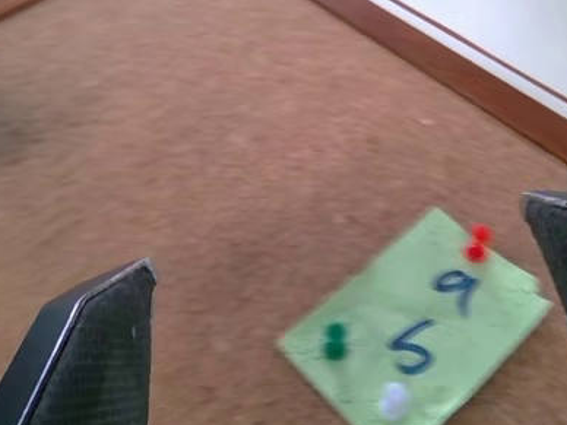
Does the green note span more than 0.9 inches in width? True or false? Answer: True
Which way along the image's horizontal axis does the green note need to go to meet the green pushpin located at (335, 346)? Reply with left or right. Answer: Left
Which way does the white pushpin located at (396, 397) have to go in the picture to reach the green note? Up or down? Answer: Up
How far should the green pushpin located at (335, 346) move left/right, up/down and forward/back, in the camera's frame, to reach where the white pushpin located at (396, 397) is? Answer: Right 0.7 inches / down 0.6 inches / back 0.3 inches
